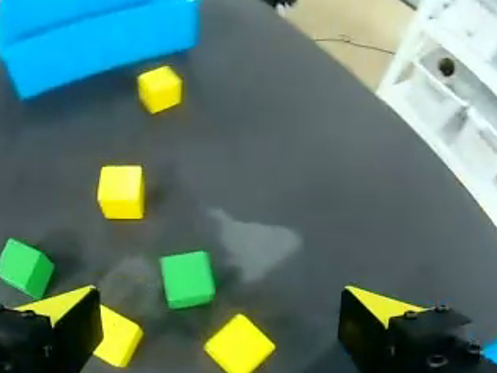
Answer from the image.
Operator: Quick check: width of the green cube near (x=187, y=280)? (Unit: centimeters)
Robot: 3.0
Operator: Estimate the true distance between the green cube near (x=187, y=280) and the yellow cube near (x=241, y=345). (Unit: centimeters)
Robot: 5.2
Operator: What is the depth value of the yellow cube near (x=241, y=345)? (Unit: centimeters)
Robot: 17.8
